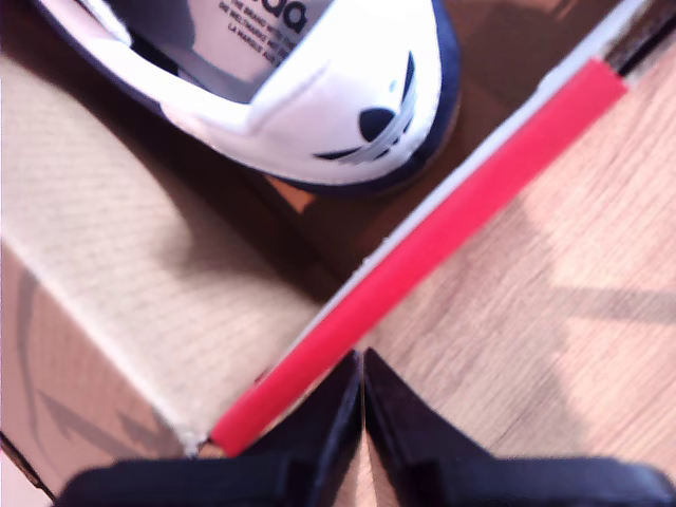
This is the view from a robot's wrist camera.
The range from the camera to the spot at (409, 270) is 7.3 centimeters.
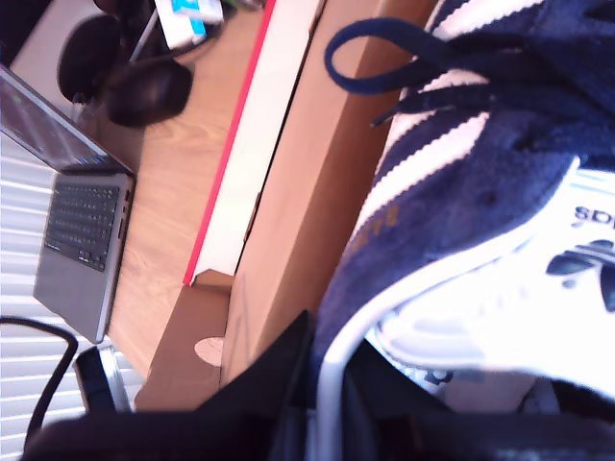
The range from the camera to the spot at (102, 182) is 64.5 centimeters.
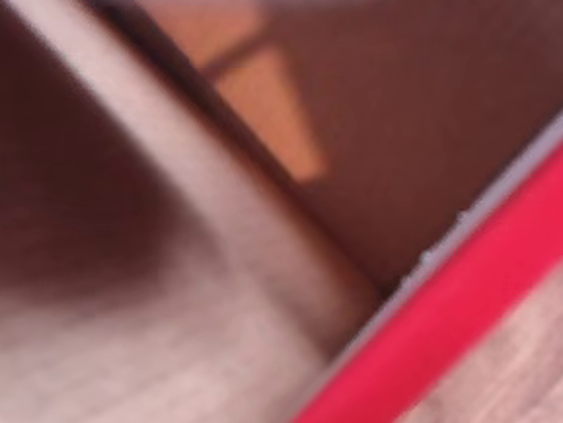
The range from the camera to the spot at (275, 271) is 15.7 centimeters.
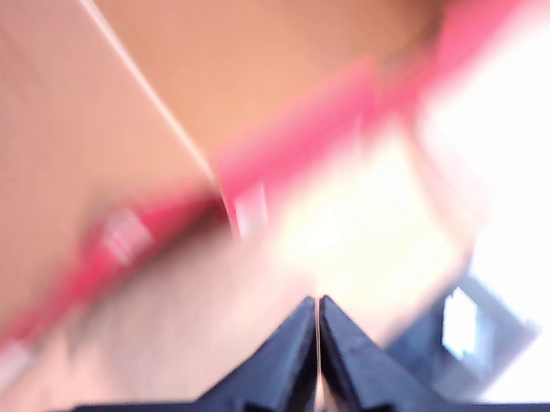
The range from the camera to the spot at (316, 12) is 33.2 centimeters.
